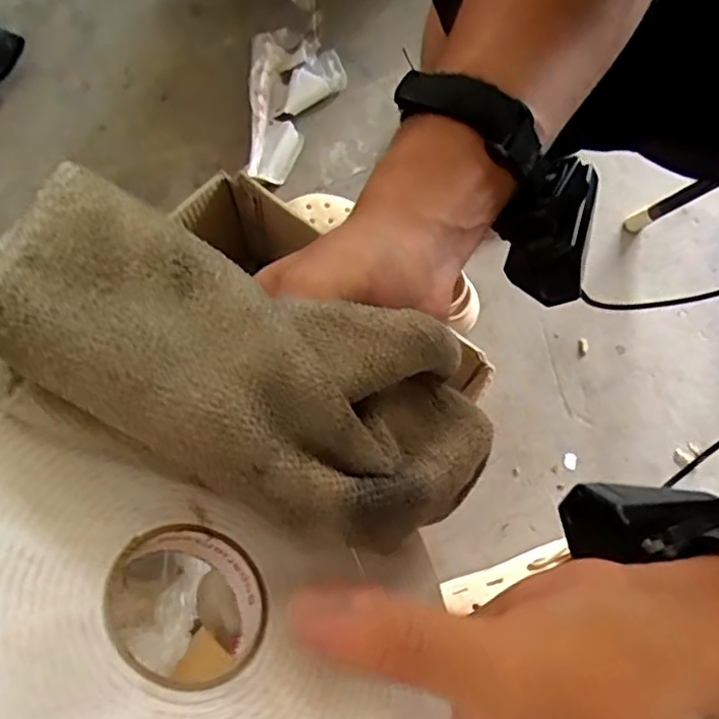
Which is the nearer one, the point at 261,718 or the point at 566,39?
the point at 261,718

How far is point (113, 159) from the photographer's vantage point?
103.3 centimetres

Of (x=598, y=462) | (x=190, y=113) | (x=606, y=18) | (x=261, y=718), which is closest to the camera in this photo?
(x=261, y=718)

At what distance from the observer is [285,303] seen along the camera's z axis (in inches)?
7.26

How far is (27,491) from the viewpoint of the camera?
15.6 cm

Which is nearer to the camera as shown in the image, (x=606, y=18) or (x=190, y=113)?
(x=606, y=18)

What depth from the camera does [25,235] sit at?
157 millimetres

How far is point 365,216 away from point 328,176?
0.78m

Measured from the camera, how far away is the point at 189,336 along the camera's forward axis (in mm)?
159

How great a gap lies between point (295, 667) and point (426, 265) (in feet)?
0.48

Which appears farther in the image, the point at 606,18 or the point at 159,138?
the point at 159,138

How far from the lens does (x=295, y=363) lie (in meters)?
0.16

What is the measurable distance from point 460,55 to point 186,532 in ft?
0.74

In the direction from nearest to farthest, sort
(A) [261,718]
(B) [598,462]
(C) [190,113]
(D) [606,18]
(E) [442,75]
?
(A) [261,718] → (E) [442,75] → (D) [606,18] → (B) [598,462] → (C) [190,113]

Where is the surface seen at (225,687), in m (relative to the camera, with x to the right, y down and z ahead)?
(-0.032, 0.079, 0.153)

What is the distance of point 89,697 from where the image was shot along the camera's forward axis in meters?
0.14

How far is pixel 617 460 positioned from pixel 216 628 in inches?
31.48

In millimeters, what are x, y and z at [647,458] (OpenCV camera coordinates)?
(388, 134, 873)

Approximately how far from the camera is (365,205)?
242 mm

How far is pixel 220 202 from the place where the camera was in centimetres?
74.3

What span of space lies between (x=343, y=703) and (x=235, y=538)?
2.04 inches

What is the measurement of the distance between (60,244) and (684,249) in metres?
1.01

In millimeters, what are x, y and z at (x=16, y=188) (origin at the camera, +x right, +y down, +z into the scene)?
(-553, -275, 1047)
